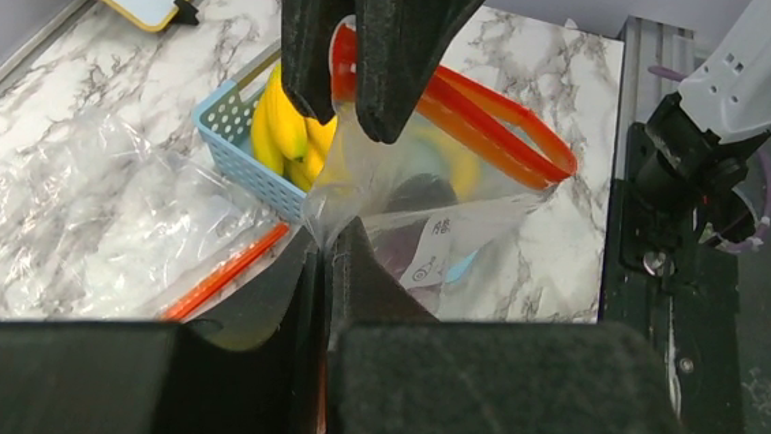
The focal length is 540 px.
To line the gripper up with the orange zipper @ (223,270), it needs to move 11.8 cm left.
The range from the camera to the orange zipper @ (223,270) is 50.4 cm.
